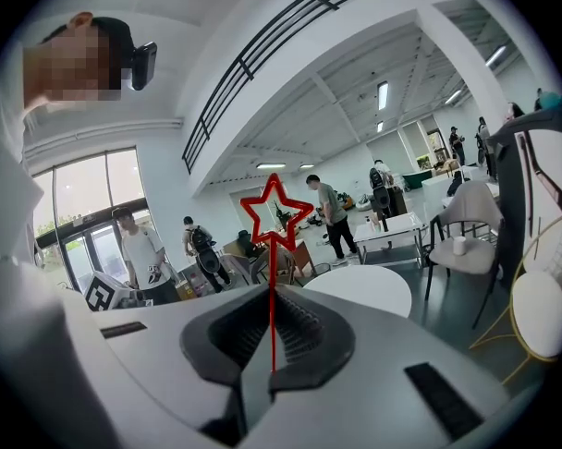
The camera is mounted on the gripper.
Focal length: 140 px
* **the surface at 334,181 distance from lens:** 6.02 meters
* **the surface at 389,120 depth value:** 3.57 meters
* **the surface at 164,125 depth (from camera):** 2.75 meters
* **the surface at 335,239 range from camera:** 2.51 meters
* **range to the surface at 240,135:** 1.93 meters
